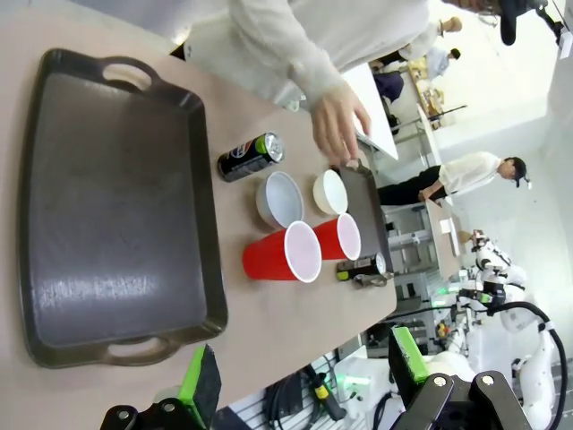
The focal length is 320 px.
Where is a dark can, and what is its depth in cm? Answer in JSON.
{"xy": [263, 151], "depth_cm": 48.0}
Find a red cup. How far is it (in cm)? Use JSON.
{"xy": [285, 255], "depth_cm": 47.9}
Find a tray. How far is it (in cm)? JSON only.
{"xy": [118, 251], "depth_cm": 36.2}
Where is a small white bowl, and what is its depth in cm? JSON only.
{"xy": [279, 197], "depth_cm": 63.4}
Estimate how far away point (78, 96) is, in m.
0.344
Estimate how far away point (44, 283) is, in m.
0.274
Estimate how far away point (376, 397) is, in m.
0.944
